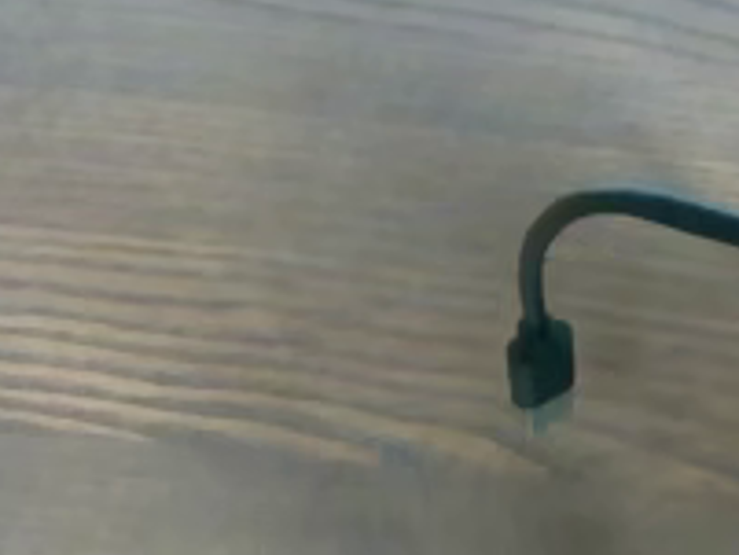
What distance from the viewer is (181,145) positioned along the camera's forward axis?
1.639 feet

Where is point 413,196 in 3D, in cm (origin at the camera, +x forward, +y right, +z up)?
(47.7, 1.9, 3.1)

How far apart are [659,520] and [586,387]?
2.22 inches

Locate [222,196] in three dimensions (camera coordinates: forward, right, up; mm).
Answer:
(486, -52, 29)

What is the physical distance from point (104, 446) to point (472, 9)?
0.231m

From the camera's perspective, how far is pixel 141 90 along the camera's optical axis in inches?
20.26

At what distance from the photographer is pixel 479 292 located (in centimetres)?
45.2

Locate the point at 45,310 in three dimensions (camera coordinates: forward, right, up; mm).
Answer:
(468, -110, -13)

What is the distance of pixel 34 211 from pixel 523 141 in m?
0.183

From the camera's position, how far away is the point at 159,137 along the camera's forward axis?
502 mm

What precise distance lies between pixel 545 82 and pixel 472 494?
0.180 meters

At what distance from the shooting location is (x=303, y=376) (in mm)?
444

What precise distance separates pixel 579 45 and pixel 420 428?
0.182 meters

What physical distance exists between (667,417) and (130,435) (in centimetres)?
18.6

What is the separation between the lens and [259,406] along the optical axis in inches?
17.32

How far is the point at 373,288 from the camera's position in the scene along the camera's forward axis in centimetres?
45.8

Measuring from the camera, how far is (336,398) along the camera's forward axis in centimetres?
43.8

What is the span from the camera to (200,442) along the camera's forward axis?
1.428ft
